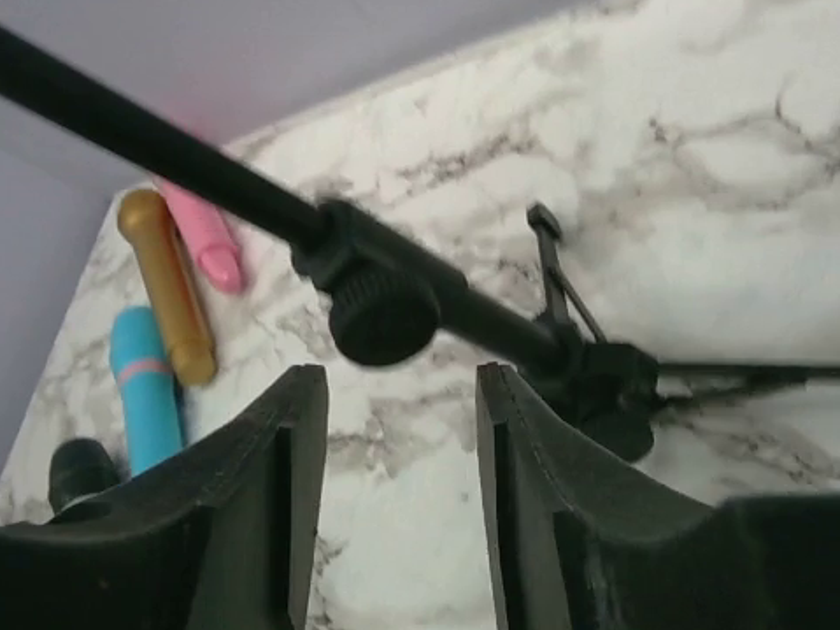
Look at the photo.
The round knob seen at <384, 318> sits 1.9 cm from the gripper's fingertips.
